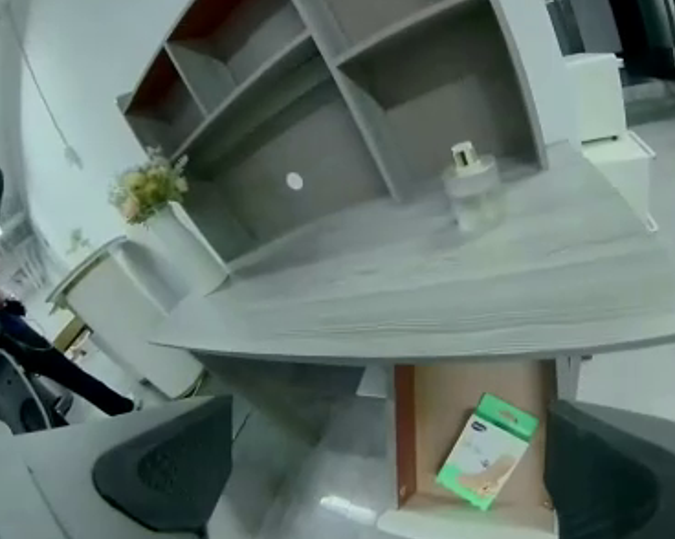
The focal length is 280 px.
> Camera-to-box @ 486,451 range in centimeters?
about 24.3 cm
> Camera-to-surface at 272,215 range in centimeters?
about 81.7 cm
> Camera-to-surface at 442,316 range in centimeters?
about 22.6 cm
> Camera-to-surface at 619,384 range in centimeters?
about 53.9 cm
